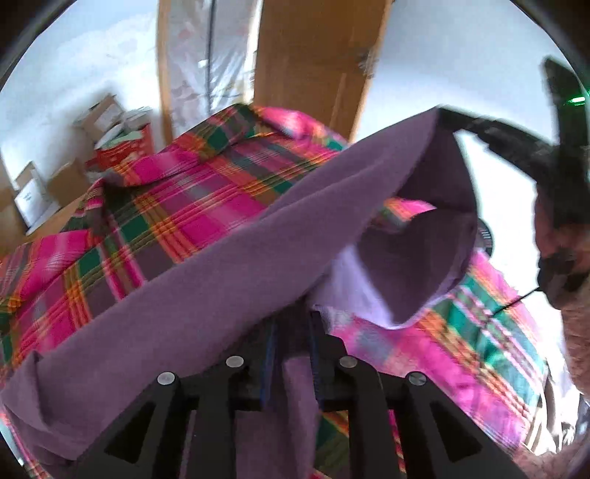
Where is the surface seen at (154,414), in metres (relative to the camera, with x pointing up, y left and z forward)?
(-0.046, 0.041, 0.045)

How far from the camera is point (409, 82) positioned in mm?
842

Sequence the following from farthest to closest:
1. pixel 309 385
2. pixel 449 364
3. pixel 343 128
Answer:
pixel 343 128
pixel 449 364
pixel 309 385

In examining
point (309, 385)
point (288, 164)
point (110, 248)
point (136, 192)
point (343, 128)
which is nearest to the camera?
point (309, 385)

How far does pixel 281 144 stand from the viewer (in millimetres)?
384

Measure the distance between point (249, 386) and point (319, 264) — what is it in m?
0.071

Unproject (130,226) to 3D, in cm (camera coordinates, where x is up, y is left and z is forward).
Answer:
(4.0, 20.2, 22.7)

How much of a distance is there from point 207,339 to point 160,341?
0.028 m

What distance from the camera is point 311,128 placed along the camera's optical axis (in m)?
0.390

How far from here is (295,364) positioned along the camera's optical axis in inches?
4.47

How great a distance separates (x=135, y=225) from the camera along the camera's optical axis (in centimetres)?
22.8

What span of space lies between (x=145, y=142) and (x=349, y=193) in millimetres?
1065

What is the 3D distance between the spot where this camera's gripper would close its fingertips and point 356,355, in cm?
8.7

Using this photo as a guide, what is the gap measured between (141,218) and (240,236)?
0.209 m

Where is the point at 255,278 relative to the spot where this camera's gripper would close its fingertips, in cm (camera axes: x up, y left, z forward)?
(2.5, 1.8, -2.1)

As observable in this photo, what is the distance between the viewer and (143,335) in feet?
0.324

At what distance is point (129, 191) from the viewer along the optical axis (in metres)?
0.263

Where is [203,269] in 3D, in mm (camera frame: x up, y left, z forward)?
(-6, 45, 108)

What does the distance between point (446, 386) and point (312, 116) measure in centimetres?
143.8

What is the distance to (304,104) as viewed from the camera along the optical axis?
117.9 centimetres

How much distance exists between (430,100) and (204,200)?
1.298 metres

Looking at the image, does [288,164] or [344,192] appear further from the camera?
[288,164]

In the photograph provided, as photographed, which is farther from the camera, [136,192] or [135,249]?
[136,192]

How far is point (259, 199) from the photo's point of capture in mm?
280

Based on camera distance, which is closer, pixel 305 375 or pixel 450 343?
pixel 305 375

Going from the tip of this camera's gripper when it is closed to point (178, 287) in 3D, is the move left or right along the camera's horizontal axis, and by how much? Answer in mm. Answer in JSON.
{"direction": "left", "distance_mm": 58}

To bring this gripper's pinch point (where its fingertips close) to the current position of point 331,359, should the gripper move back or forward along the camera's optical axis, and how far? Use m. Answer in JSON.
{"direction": "back", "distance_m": 0.051}
